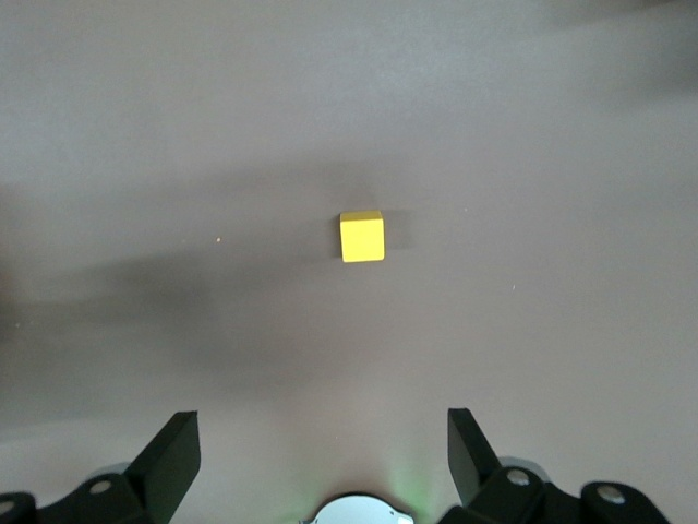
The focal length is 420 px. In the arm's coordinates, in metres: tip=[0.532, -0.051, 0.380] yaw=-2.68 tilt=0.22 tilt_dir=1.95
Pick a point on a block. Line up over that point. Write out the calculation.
Block: at (360, 235)
Where the gripper would land: (344, 216)
Gap right in the picture ≈ 0.020 m
Gap up in the picture ≈ -0.019 m
Picture right, in the arm's axes = (cos(yaw), sin(yaw)) = (cos(-2.68), sin(-2.68)) = (-0.895, -0.445)
Picture up, in the arm's axes = (-sin(yaw), cos(yaw)) = (0.445, -0.895)
Move = gap right × picture right + gap up × picture up = 0.020 × (-0.895, -0.445) + (-0.019) × (0.445, -0.895) = (-0.026, 0.008) m
Goal = tip + move = (0.532, -0.051) + (-0.026, 0.008) = (0.506, -0.043) m
Distance to move = √((-0.026)² + 0.008²) = 0.027 m
Lined up before moving (within 0.02 m)? 0.027 ≥ 0.02, so no
